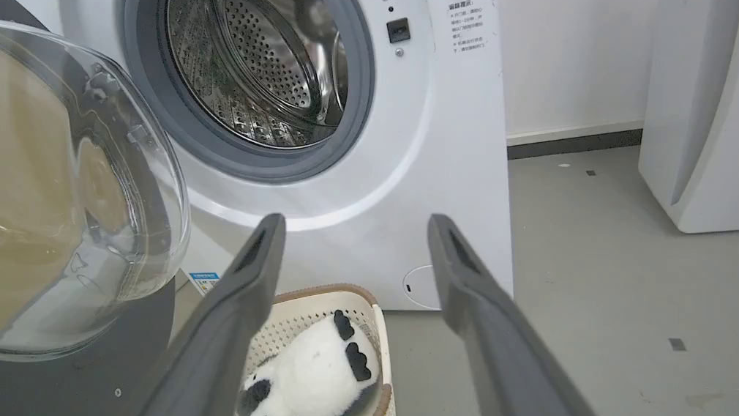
Depth reading at point [457, 194]? Answer: 471 mm.
Which of point [322, 336] and point [314, 263] is at the front, depth-wise? Answer: Point [322, 336].
How do point [310, 291] and point [507, 354] compare, which is closer to the camera? Answer: Closer: point [507, 354]
Point [36, 2] — depth? Answer: About 411 mm from the camera.
Along the viewing direction, how far away is point [714, 200]? Answer: Point [714, 200] sits about 594 mm away.
